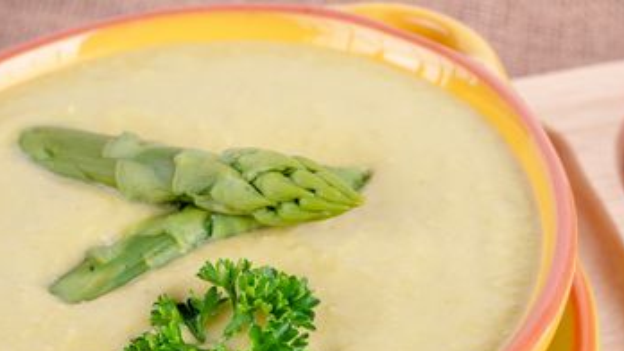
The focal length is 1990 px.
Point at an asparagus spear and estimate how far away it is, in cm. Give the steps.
Pixel: (199, 174)
Endpoints: (20, 145), (361, 199)
Apparent span = √((361 − 20)² + (199 − 145)²) = 345 px
Physical span ≈ 6.4 cm
Distance from the camera = focal length × physical span ÷ apparent span = 1990 × 6.4 ÷ 345 = 36.9 cm
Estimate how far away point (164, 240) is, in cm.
36.0
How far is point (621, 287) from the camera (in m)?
0.416
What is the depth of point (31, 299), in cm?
35.0
